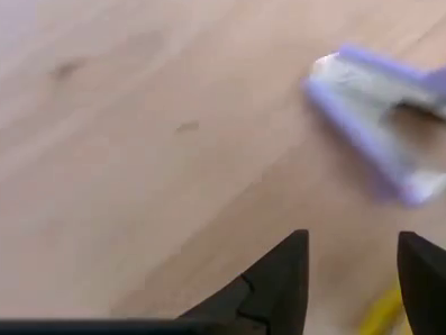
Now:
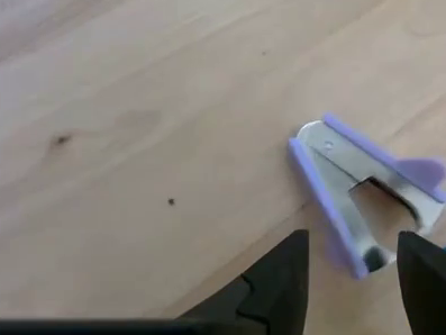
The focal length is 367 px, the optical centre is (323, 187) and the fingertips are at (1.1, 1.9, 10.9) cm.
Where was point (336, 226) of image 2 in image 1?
[369, 154]
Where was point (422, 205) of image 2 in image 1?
out of view
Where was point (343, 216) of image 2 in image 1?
[374, 144]
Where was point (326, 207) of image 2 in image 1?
[354, 139]
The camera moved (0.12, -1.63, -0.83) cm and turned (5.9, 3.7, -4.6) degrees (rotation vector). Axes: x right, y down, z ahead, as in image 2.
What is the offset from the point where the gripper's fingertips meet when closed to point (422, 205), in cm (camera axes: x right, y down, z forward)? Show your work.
Same point in image 1: out of view, so can't triangulate
Depth by eye ≈ 13.3 cm
Right of the camera = (x − centre x) × depth ÷ focal length = (422 − 323) × 13.3 ÷ 367 = 3.6 cm
Down from the camera = (y − centre y) × depth ÷ focal length = (205 − 187) × 13.3 ÷ 367 = 0.7 cm
Offset = (right, down, depth) − fingertips = (3.6, 0.7, 13.3) − (1.1, 1.9, 10.9) = (2.5, -1.2, 2.4) cm
Between the fingers? no
